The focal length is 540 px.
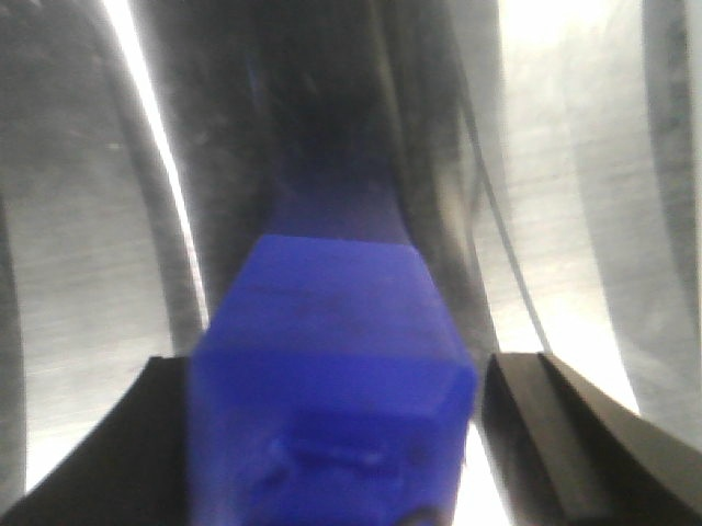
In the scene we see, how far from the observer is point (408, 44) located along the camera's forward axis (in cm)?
13.9

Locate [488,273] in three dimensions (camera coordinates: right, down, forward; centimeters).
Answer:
(3.9, 0.8, 15.7)

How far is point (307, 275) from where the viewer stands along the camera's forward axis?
0.11m

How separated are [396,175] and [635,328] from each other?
0.09 metres

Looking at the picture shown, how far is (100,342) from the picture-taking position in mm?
158

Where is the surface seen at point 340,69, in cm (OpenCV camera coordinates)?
(-0.3, -4.5, 13.9)

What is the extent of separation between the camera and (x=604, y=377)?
0.574 feet

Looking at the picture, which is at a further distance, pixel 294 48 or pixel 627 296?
pixel 627 296

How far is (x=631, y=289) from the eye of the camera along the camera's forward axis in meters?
0.17

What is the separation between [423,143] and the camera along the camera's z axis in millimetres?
146

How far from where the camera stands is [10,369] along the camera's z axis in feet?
0.52

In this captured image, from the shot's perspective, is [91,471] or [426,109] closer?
[91,471]

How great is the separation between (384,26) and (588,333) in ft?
0.35

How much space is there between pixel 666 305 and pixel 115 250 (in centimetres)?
16.6

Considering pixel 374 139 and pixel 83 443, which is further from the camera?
pixel 374 139

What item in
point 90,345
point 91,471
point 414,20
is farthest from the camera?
point 90,345

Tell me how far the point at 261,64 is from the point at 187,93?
0.069ft

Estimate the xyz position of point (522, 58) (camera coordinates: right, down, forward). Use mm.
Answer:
(44, -49, 142)

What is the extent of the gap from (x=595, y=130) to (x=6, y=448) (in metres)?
0.20

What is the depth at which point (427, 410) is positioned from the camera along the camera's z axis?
2.83 inches

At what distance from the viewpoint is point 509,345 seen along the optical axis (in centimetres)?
16.5

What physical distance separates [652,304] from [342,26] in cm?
12.5

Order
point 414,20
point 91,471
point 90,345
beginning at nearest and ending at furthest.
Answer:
point 91,471 → point 414,20 → point 90,345
